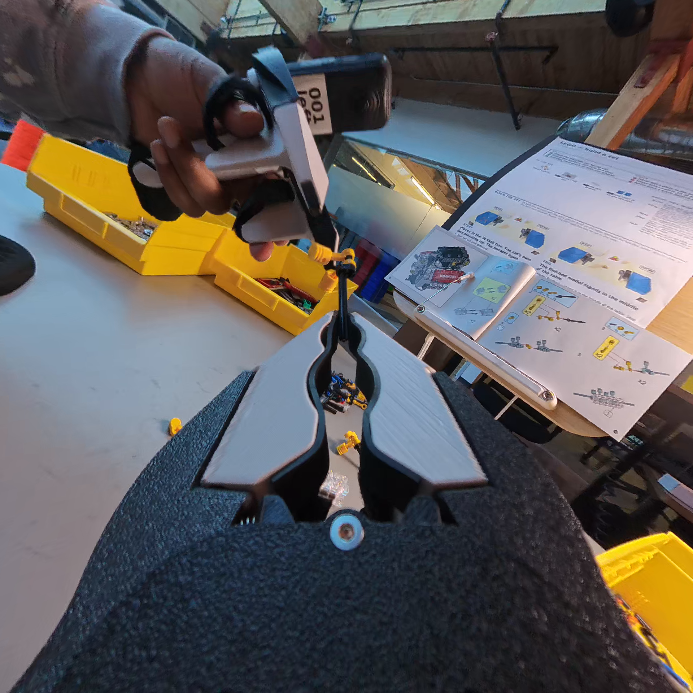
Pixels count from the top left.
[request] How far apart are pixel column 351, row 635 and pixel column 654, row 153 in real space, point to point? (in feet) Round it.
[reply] 13
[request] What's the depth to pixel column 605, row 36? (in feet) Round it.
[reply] 8
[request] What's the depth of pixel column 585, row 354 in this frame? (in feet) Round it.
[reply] 1
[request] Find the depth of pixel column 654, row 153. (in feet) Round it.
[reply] 8
